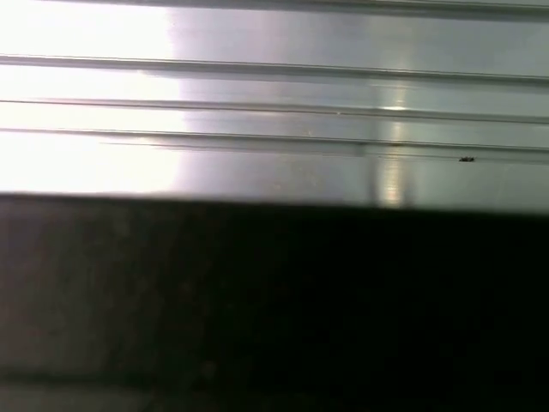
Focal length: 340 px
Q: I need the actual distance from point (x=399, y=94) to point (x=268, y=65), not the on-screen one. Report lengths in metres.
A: 0.075m
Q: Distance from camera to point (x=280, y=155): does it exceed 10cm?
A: yes
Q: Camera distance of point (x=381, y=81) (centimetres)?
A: 19.0cm
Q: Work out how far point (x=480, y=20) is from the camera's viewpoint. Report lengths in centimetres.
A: 18.8cm
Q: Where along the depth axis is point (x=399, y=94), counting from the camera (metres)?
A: 0.191m
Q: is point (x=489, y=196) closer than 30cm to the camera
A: yes
